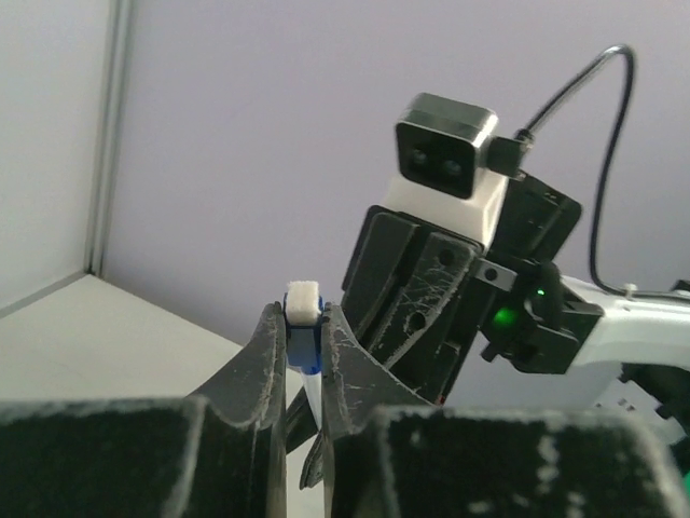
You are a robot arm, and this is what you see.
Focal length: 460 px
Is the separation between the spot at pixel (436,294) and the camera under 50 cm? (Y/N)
Y.
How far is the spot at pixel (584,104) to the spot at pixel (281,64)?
43.4 cm.
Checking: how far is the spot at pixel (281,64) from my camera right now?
71.1 cm.
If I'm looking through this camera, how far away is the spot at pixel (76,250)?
84.7 cm.
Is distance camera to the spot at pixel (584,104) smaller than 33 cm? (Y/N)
N.
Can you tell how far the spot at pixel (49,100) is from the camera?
65.1 cm.
